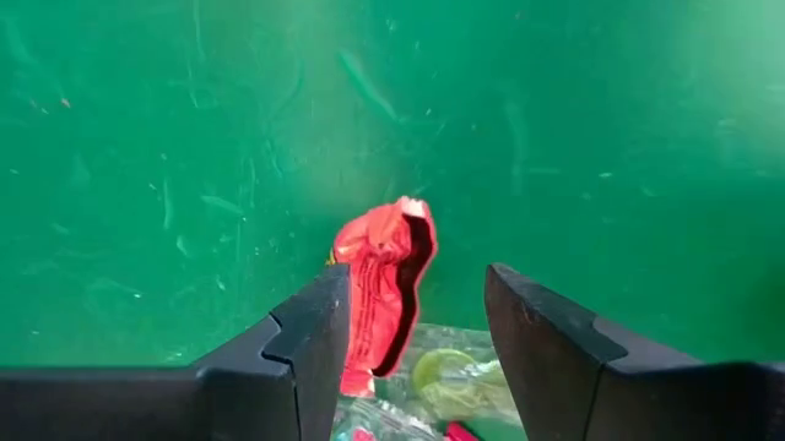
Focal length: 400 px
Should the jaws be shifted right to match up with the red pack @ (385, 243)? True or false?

False

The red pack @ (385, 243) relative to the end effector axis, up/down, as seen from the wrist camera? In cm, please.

Up 0.2cm

